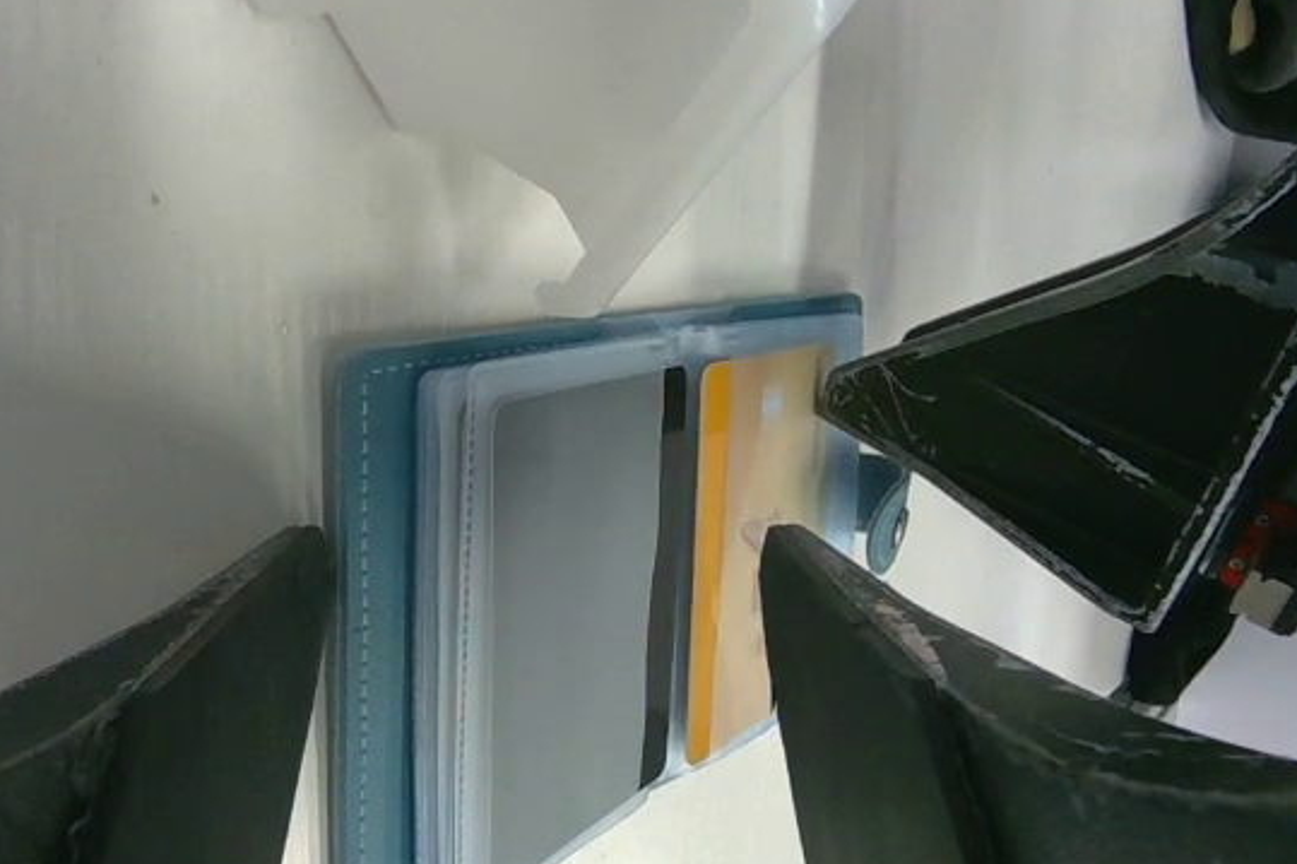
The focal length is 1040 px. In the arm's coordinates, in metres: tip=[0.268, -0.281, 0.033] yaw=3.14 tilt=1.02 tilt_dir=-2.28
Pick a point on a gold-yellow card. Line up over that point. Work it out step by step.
Gold-yellow card: pixel (759, 424)
Where the gripper would land: (465, 524)
Offset right in the image ≈ 0.082 m
Offset up in the image ≈ 0.004 m
Image right, in the arm's axes = (cos(yaw), sin(yaw)) = (cos(3.14), sin(3.14)) = (-1.000, 0.002)
Image up, in the arm's axes = (-sin(yaw), cos(yaw)) = (-0.002, -1.000)
Move = offset right × image right + offset up × image up = 0.082 × (-1.000, 0.002) + 0.004 × (-0.002, -1.000) = (-0.082, -0.004) m
Target = tip + move = (0.268, -0.281) + (-0.082, -0.004) = (0.186, -0.285) m
Distance to move = √((-0.082)² + (-0.004)²) = 0.082 m
Lined up to begin with (within 0.02 m)? 0.082 ≥ 0.02, so no
